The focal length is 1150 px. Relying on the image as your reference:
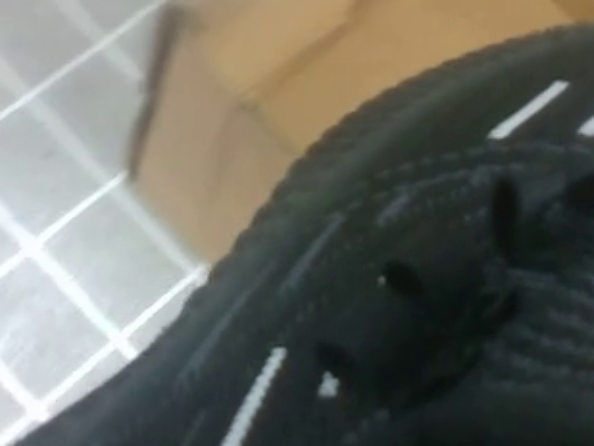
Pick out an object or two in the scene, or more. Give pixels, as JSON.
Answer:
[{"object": "shoe", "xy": [554, 289]}]

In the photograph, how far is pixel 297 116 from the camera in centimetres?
48.0

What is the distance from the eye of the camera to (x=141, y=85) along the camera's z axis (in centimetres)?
47.3

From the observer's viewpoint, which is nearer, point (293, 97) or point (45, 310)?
point (45, 310)

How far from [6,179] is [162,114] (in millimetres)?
94

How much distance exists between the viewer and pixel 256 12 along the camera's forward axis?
1.256 feet

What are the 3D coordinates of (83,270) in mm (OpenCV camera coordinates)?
(-81, 18, 439)

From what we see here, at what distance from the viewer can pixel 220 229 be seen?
16.21 inches

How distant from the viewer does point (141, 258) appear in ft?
1.464

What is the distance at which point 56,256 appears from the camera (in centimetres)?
43.9

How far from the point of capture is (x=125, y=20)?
48.3 centimetres

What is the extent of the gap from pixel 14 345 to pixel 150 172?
8.1 cm

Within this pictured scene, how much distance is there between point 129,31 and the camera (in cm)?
48.1

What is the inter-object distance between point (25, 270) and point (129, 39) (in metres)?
0.109

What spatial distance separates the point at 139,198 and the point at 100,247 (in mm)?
25

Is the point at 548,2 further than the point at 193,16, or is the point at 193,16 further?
the point at 548,2

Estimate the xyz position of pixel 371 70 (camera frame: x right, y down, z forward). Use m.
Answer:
(0.032, -0.065, 0.496)
